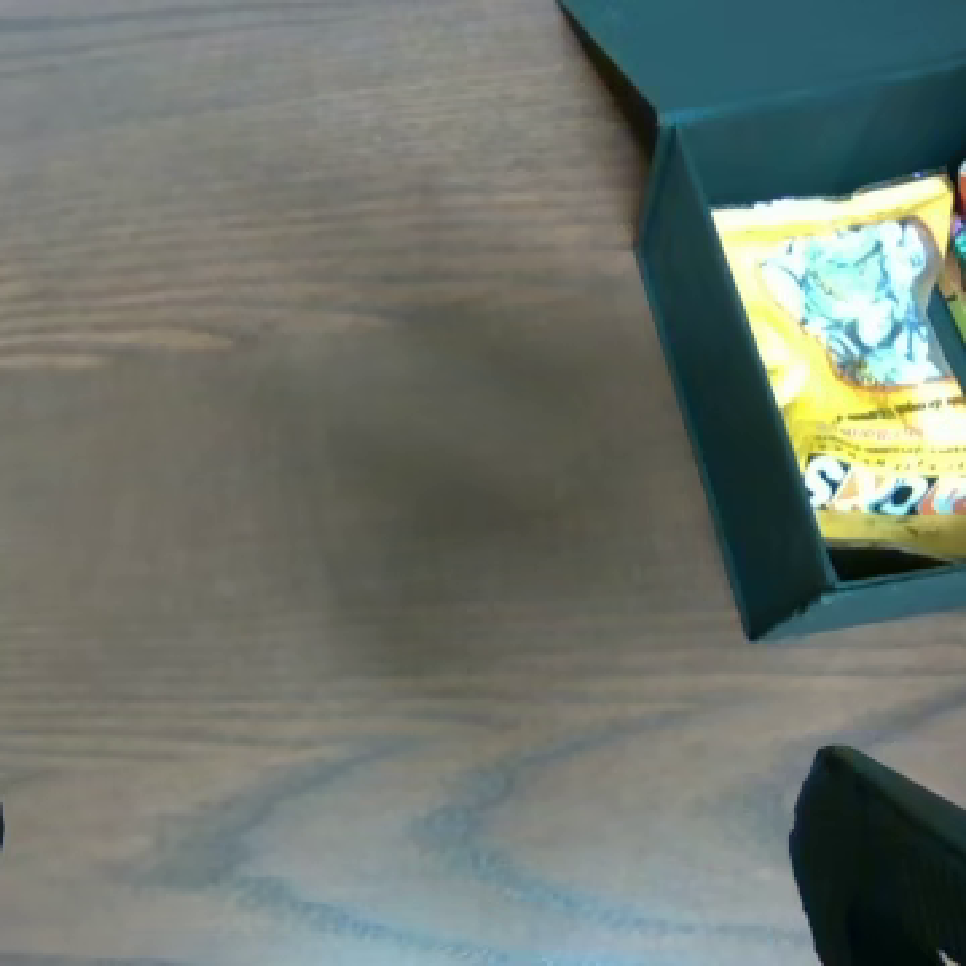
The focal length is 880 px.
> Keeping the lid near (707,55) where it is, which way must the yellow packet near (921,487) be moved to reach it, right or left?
left
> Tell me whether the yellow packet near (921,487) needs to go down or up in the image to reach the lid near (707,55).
up
